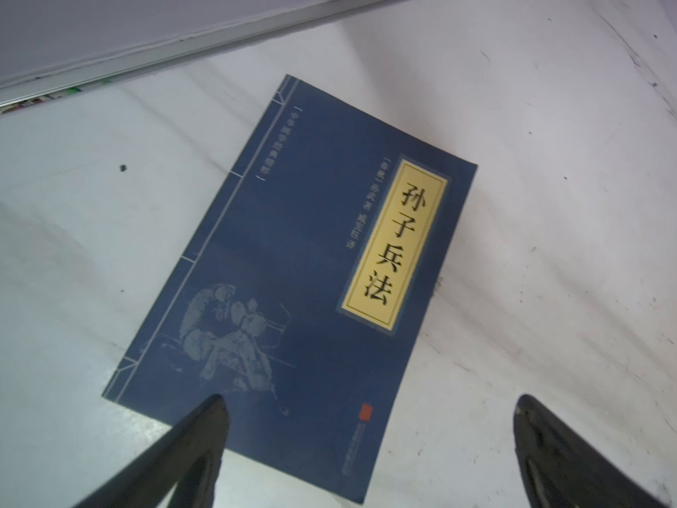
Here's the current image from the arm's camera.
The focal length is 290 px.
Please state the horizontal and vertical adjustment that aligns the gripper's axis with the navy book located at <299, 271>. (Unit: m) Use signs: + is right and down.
[-0.039, -0.008]
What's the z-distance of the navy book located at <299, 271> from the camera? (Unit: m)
0.156
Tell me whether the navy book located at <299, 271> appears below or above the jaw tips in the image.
above
